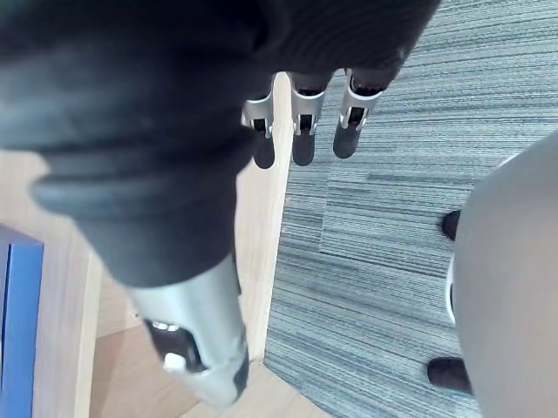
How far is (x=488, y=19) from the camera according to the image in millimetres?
478

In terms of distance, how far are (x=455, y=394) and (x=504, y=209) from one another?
587 millimetres

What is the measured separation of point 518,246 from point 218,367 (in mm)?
108

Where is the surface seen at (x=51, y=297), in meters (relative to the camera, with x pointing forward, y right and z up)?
(0.367, -0.304, -0.109)

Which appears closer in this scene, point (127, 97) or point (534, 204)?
point (127, 97)

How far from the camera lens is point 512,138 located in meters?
0.461

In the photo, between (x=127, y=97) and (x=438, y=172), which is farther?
(x=438, y=172)

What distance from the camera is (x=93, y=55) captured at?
3.5 centimetres

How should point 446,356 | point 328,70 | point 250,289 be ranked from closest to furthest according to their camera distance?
point 328,70 → point 446,356 → point 250,289

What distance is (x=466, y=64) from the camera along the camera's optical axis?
495 mm

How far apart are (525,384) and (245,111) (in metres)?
0.152

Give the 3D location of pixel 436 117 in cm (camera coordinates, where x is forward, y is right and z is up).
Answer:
(52.2, 32.8, 20.2)

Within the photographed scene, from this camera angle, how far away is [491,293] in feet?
0.327

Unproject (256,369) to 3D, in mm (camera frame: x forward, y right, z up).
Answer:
(636, -32, -363)

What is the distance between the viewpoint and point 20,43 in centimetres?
3.4

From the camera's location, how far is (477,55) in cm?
48.8

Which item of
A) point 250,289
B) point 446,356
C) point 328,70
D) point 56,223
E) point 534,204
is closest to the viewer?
point 328,70

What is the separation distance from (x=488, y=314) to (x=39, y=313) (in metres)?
0.516

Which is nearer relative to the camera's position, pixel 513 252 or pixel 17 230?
pixel 513 252

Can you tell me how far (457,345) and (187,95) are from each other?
0.644 meters

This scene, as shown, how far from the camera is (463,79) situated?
0.498 meters

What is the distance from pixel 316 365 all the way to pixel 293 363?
2.46 inches

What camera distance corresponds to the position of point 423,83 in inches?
21.03
